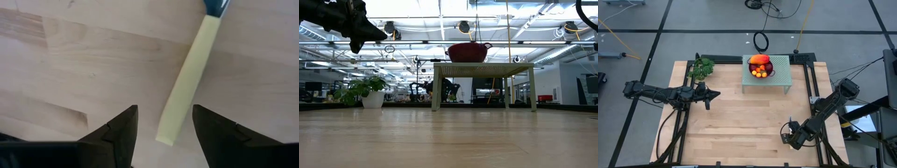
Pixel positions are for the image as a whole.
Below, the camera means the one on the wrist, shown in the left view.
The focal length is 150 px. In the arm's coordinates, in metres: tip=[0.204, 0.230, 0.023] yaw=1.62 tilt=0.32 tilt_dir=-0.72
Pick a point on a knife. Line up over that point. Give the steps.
Knife: pixel (187, 84)
Where the gripper would land: (168, 93)
Error right in the picture ≈ 0.014 m
Error up in the picture ≈ 0.013 m
Picture right, in the arm's axes = (cos(yaw), sin(yaw)) = (cos(1.62), sin(1.62)) = (-0.049, 0.999)
Picture up, in the arm's axes = (-sin(yaw), cos(yaw)) = (-0.999, -0.049)
Move = error right · picture right + error up · picture up = 0.014 · (-0.049, 0.999) + 0.013 · (-0.999, -0.049) = (-0.014, 0.013) m
Goal = tip + move = (0.204, 0.230) + (-0.014, 0.013) = (0.190, 0.243) m
Length of the move = √((-0.014)² + 0.013²) = 0.019 m
Lined up already (within 0.02 m)? 0.019 < 0.02, so yes
